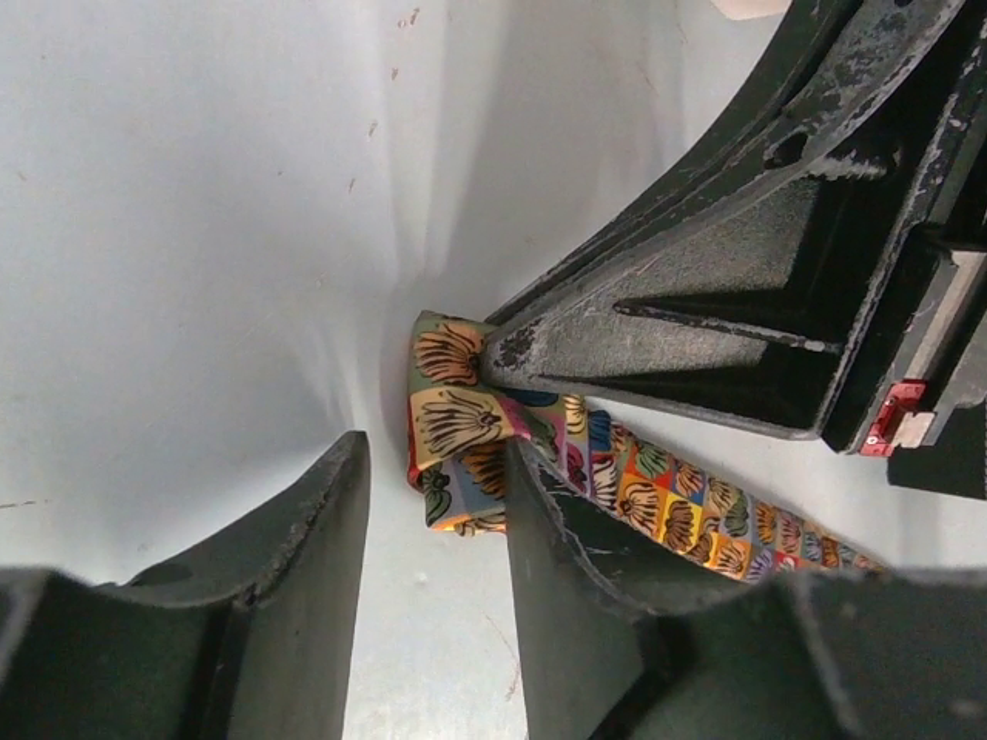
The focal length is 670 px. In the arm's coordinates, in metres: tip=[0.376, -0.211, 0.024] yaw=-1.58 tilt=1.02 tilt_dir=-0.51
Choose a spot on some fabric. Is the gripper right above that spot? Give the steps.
Fabric: at (739, 535)
Spot straight below the gripper: (425, 449)
Error right in the image ≈ 0.148 m
Error up in the image ≈ -0.048 m
Image right, in the arm's axes = (cos(yaw), sin(yaw)) = (cos(-1.58), sin(-1.58)) = (-0.009, -1.000)
Image up, in the arm's axes = (-sin(yaw), cos(yaw)) = (1.000, -0.009)
Move = error right * image right + error up * image up = 0.148 * (-0.009, -1.000) + (-0.048) * (1.000, -0.009) = (-0.049, -0.148) m
New position = tip + move = (0.376, -0.211) + (-0.049, -0.148) = (0.327, -0.359) m
Length of the move = sqrt((-0.049)^2 + (-0.148)^2) = 0.156 m
Lined up (within 0.02 m)? 0.156 >= 0.02, so no
